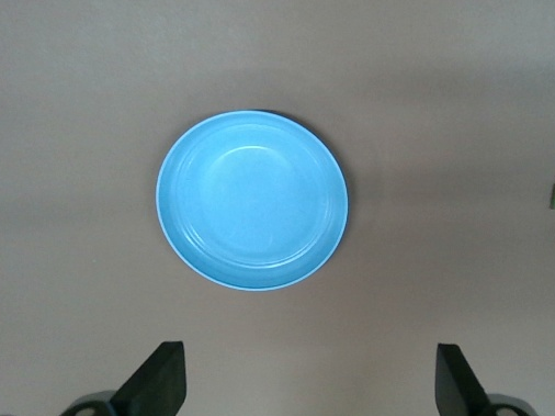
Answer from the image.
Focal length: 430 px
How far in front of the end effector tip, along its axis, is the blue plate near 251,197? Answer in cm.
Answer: approx. 30.5 centimeters
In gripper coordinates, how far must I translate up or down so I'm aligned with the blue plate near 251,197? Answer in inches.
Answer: up 1.8 inches
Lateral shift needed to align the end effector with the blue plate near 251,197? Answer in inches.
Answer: left 3.3 inches
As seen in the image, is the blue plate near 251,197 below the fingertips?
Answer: no
